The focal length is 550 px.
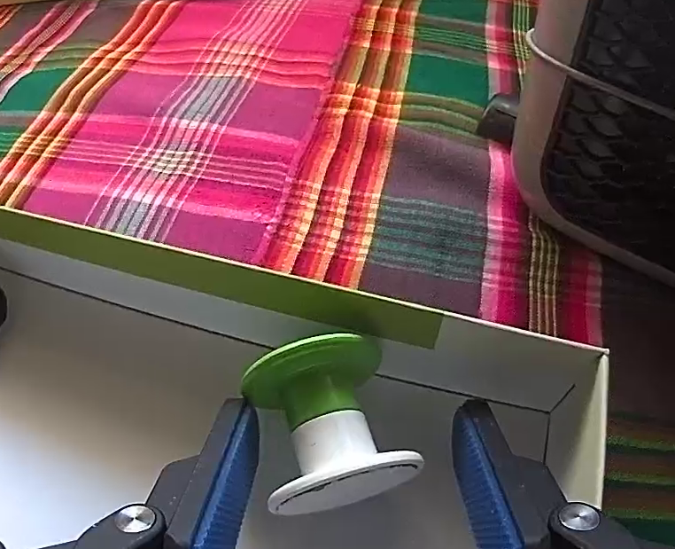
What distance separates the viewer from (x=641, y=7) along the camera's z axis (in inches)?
3.98

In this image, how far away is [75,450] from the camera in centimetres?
12.8

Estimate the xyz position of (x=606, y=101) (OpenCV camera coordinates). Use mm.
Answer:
(69, -44, 123)

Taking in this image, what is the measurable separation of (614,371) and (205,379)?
116 mm

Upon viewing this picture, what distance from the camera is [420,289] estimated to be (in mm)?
160

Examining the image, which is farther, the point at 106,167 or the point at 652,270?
the point at 106,167

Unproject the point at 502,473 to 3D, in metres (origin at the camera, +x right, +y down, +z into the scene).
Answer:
(0.029, 0.035, 0.088)

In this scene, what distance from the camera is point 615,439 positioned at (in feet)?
0.429

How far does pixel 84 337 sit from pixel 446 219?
119mm

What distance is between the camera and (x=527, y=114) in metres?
0.148

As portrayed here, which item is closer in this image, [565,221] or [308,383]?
[308,383]

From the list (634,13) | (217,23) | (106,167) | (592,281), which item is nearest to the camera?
(634,13)

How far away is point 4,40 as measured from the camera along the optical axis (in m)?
0.269

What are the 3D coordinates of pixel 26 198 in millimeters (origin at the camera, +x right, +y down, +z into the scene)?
(-118, -29, 182)

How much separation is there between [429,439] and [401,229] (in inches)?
2.75

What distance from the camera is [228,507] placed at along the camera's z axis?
0.089m

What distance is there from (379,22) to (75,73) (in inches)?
6.05

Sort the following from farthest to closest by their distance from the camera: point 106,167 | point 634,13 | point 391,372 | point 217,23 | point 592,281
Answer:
point 217,23 → point 106,167 → point 592,281 → point 391,372 → point 634,13

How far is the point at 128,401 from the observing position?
13.6cm

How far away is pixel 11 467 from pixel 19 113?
0.552 ft

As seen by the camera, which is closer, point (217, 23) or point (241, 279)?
point (241, 279)

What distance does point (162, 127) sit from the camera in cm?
20.4

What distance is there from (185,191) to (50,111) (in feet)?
0.309
